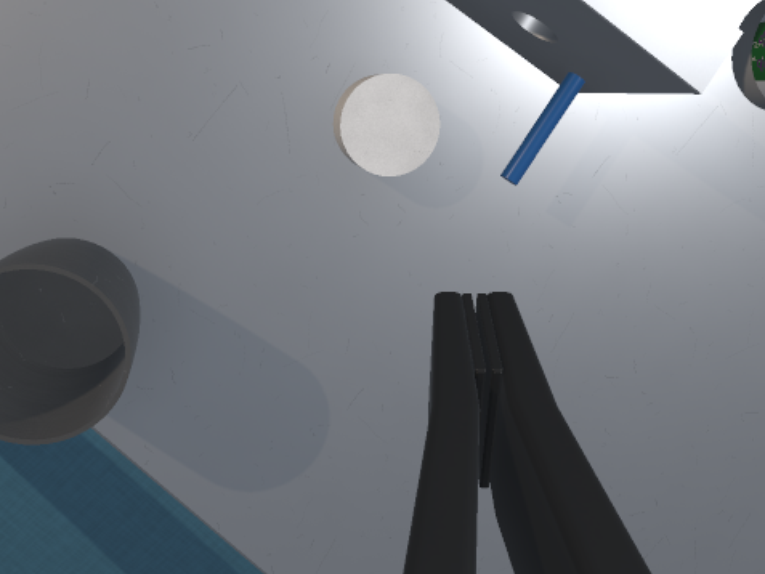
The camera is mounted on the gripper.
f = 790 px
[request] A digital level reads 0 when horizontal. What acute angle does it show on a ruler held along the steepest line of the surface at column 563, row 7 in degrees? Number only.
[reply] 90
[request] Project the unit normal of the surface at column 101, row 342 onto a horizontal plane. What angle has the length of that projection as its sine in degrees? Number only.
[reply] 0
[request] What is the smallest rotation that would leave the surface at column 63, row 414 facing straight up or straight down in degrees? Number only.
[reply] 89
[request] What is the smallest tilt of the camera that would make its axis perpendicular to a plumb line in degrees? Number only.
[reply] 72
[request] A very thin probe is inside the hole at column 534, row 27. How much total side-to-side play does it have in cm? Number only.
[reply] 2.1
